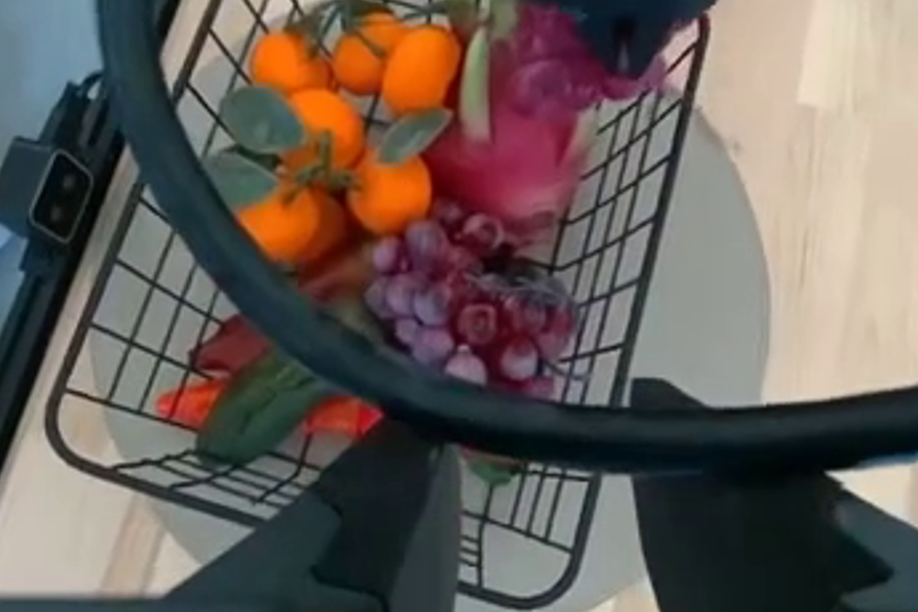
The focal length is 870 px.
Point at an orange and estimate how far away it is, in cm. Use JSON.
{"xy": [421, 70], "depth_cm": 39.3}
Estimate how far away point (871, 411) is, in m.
0.077
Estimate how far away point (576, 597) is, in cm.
44.2
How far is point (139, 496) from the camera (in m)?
0.457
